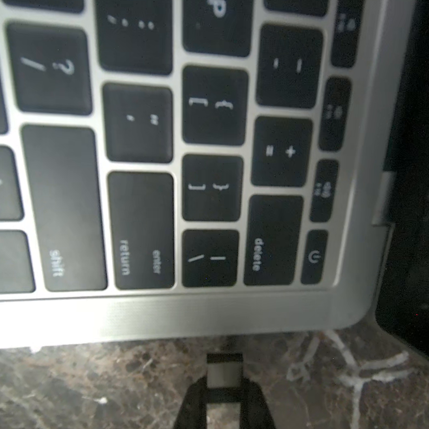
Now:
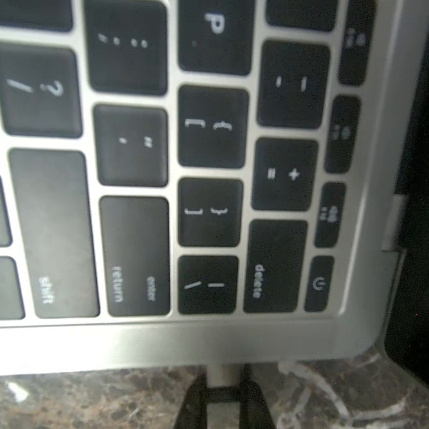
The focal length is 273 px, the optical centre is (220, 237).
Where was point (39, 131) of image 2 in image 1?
moved
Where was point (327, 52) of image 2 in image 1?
moved
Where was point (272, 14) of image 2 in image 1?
moved
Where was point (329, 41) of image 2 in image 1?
moved
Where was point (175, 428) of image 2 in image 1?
on the gripper
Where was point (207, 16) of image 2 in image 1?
moved
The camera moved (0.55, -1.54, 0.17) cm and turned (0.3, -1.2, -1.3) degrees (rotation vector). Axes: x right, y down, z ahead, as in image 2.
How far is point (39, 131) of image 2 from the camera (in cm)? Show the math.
Match in image 1: it moved, so can't triangulate
Estimated depth ≈ 5.8 cm
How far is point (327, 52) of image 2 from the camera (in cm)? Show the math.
Match in image 1: it moved, so can't triangulate
Estimated depth ≈ 6.1 cm
